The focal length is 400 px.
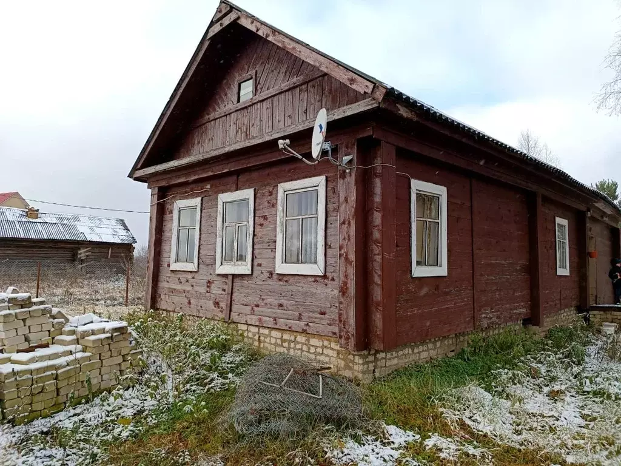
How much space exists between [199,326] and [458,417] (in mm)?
4942

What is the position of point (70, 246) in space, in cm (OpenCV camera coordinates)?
(-1398, 76, 2347)

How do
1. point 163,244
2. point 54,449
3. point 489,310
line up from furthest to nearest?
point 163,244, point 489,310, point 54,449

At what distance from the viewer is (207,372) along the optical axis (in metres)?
6.03

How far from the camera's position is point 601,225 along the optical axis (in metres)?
15.0

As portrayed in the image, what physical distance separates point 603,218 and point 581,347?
8.38 metres

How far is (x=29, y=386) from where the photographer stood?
4.74 metres

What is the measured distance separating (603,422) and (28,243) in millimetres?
25444

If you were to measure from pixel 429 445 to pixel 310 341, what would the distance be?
2588 millimetres

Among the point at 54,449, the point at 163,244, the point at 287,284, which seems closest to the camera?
the point at 54,449

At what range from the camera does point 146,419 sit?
4.85 meters

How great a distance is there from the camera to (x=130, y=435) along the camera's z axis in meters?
4.50

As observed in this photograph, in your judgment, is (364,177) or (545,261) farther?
(545,261)

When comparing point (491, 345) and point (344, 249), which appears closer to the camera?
point (344, 249)

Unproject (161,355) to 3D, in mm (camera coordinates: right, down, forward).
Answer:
(-2489, 2044, 6703)

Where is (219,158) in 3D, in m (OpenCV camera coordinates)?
(-1.85, -1.51, 8.14)

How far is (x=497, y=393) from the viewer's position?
18.5ft

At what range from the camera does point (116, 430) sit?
4.55 m

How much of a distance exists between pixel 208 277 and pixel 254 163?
8.85ft

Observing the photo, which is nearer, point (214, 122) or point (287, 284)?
point (287, 284)

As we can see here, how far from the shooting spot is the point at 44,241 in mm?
22344

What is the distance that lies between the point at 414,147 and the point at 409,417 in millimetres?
3840

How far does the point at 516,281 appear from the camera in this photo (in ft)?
29.7
